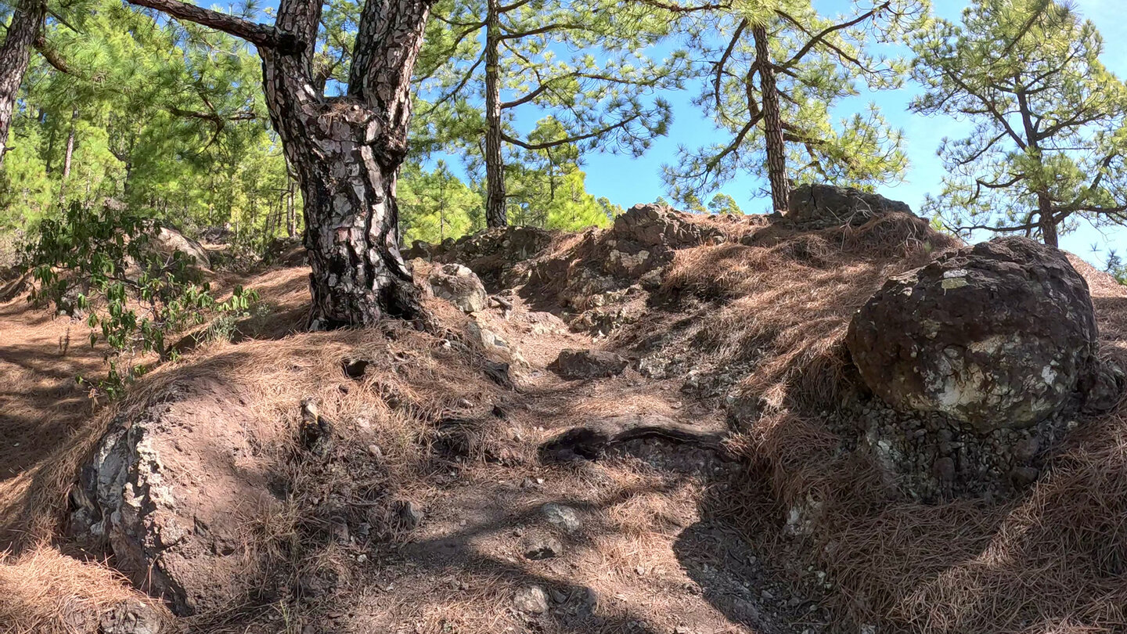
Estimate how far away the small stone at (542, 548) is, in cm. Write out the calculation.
Edges: (523, 548), (561, 545)
Physical size: about 15.2 cm
Apparent size = sqrt((561 - 523)^2 + (548 - 545)^2) = 38 px
Focal length: about 640 px
Depth = focal length * physical size / apparent size = 640 * 15.2 / 38 = 256.0 cm
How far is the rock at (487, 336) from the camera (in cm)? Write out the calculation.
Edges: (467, 322), (508, 349)
Physical size: about 31.8 cm
Apparent size = sqrt((508 - 467)^2 + (349 - 322)^2) = 49 px
Depth = focal length * physical size / apparent size = 640 * 31.8 / 49 = 415.3 cm
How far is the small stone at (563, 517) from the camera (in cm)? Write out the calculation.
Edges: (541, 507), (581, 524)
Physical size: about 18.7 cm
Apparent size = sqrt((581 - 541)^2 + (524 - 507)^2) = 43 px
Depth = focal length * physical size / apparent size = 640 * 18.7 / 43 = 278.3 cm
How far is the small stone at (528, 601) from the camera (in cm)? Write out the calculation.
Edges: (513, 599), (548, 599)
Physical size: about 12.6 cm
Apparent size = 548 - 513 = 35 px
Depth = focal length * physical size / apparent size = 640 * 12.6 / 35 = 230.4 cm
